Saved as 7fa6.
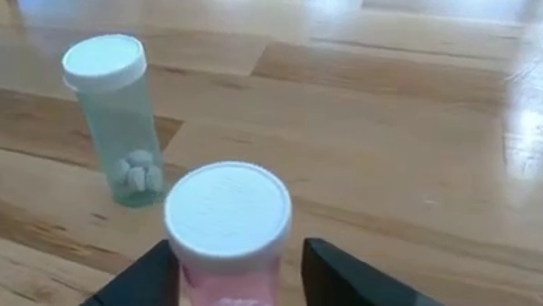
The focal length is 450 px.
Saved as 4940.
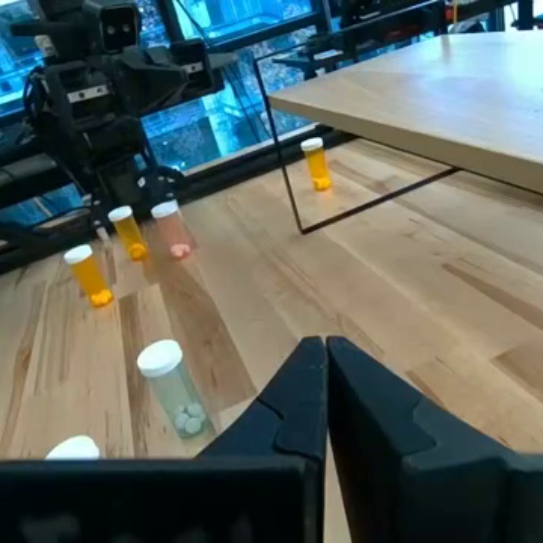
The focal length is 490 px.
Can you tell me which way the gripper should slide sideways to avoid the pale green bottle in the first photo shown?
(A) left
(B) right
(B)
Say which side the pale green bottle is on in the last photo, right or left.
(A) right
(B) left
(B)
